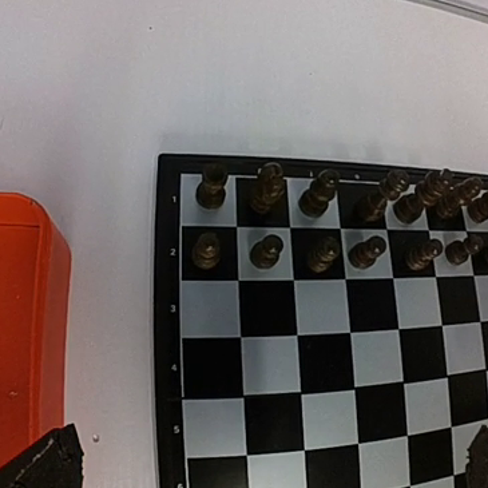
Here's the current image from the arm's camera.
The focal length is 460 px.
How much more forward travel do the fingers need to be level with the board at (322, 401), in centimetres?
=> 11
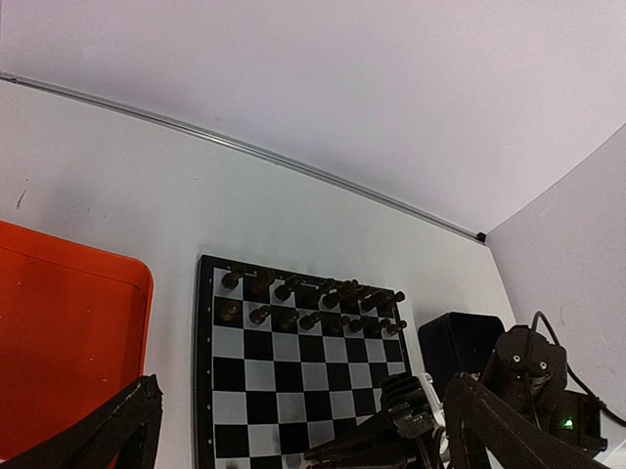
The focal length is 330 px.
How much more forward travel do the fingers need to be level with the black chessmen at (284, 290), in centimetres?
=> 24
